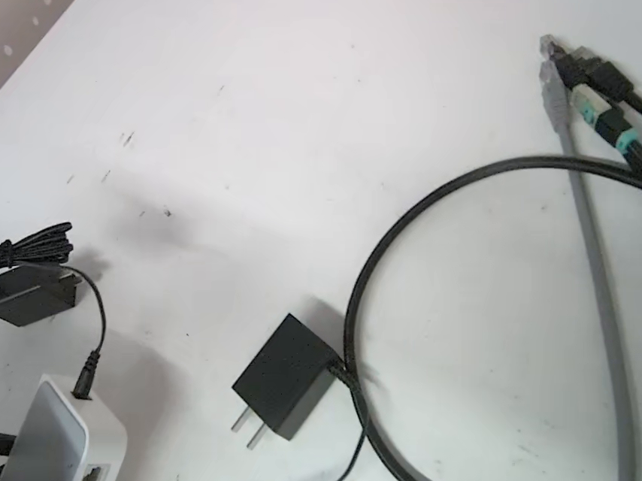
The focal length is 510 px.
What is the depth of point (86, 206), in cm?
41.8
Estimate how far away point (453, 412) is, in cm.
24.7
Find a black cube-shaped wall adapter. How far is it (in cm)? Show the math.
Pixel: (283, 387)
Edges: (257, 416), (320, 338)
Size in pixels = sqrt((320 - 257)**2 + (416 - 338)**2) = 100 px
Real size ~ 4.8 cm
Depth = focal length * real size / size in pixels = 510 * 4.8 / 100 = 24.5 cm
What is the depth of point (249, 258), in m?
0.33
